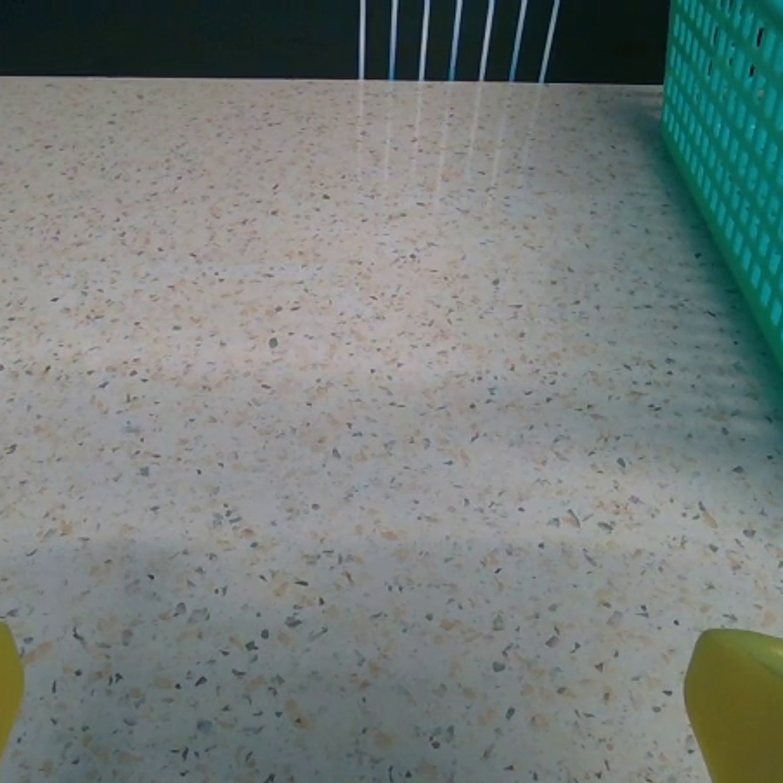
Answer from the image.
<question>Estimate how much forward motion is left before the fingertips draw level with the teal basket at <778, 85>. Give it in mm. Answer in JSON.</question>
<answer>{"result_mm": 174}</answer>
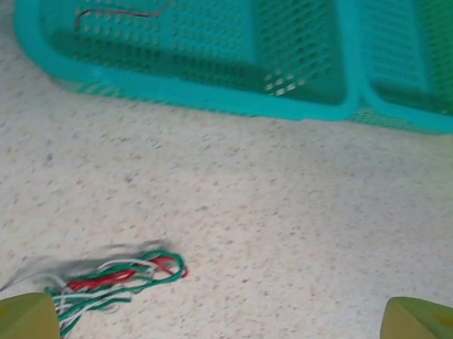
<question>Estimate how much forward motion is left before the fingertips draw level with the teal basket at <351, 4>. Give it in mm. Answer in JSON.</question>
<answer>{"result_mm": 338}</answer>
